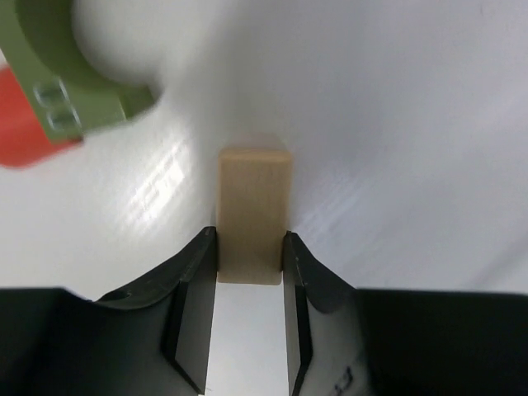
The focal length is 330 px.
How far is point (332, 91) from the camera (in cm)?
13.2
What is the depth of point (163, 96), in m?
0.129
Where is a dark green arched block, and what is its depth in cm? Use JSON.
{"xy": [74, 101], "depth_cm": 10.1}
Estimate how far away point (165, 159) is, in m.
0.140
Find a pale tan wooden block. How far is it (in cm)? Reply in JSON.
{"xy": [253, 176], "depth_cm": 13.1}
